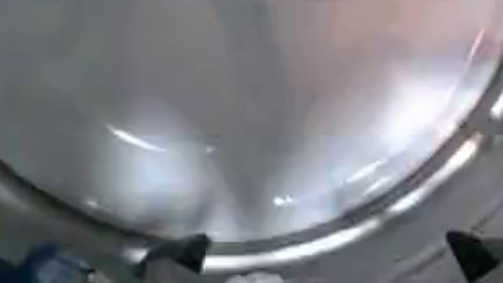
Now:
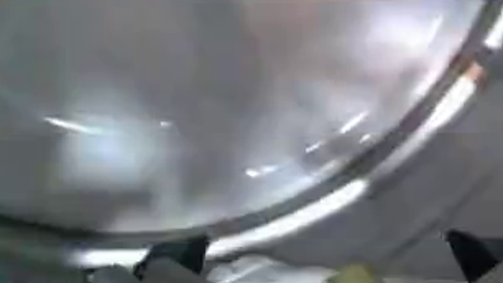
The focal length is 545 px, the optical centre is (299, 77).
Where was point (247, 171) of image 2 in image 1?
[274, 200]
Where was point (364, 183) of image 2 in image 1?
[376, 221]
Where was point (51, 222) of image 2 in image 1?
[103, 219]
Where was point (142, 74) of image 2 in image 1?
[196, 104]
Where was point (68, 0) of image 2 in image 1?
[148, 37]
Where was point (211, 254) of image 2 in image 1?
[228, 265]
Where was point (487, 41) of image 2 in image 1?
[490, 111]
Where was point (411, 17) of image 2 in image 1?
[428, 84]
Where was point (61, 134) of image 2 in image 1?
[123, 146]
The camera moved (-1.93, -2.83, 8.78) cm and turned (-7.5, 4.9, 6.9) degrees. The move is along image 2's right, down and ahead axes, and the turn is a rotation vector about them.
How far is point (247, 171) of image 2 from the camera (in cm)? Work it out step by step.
Same point in image 1: (274, 200)
Lens distortion: small
Without the rotation = (274, 200) rotated by (7.5, -4.9, -6.9) degrees = (239, 132)
Shift in y = 132 - 171 = -39 px
Pixels from centre = 132 - 77 = 55 px
Depth = (focal length · move down - pixels from centre · move ahead) / shift = (545 · (-2.83) - 55 · 8.78) / (-39) = (-1542.35 - 482.9) / (-39) = -2025.25 / (-39) = 51.9 cm
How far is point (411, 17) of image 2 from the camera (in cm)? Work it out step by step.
Same point in image 1: (428, 84)
Lens distortion: small
Without the rotation = (428, 84) rotated by (7.5, -4.9, -6.9) degrees = (376, 0)
Shift in x = 376 - 411 = -35 px
Pixels from centre = 376 - 299 = 77 px
Depth = (focal length · move right - pixels from centre · move ahead) / shift = (545 · (-1.93) - 77 · 8.78) / (-35) = (-1051.85 - 676.06) / (-35) = -1727.91 / (-35) = 49.4 cm
